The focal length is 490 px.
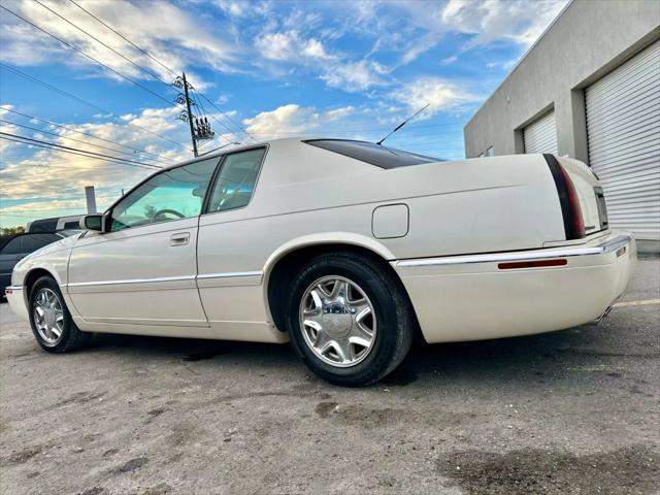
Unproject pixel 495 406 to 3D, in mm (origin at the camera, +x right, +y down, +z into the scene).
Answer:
(809, 779, 2404)

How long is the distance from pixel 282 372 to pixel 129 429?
1.01m

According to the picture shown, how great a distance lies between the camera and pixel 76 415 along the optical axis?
9.31 ft

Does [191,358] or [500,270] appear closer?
[500,270]

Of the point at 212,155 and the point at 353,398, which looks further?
the point at 212,155

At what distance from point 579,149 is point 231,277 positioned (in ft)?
34.8

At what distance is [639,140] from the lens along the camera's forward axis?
930 cm

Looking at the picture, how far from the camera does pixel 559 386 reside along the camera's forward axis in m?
2.59

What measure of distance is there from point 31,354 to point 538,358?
4398 millimetres

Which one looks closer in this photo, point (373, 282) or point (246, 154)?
point (373, 282)

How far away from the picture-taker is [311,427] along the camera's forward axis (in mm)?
2352

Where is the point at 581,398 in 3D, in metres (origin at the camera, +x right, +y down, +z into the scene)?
(1.23, 0.74, 2.41)

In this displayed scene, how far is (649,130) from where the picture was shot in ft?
29.3

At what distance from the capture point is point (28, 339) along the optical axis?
5387 mm

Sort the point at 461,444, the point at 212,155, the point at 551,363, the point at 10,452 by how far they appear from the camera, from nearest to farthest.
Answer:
1. the point at 461,444
2. the point at 10,452
3. the point at 551,363
4. the point at 212,155

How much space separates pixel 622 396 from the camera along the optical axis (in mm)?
2402

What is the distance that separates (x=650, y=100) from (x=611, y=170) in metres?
1.98

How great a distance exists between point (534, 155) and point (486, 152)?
19.1 m

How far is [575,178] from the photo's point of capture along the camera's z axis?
256 centimetres

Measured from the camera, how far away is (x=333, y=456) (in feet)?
6.75

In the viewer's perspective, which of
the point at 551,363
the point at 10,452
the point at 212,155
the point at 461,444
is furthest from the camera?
the point at 212,155

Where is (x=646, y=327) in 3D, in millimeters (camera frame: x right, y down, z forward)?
(2287, 578, 3559)

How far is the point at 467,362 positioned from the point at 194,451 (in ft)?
5.65
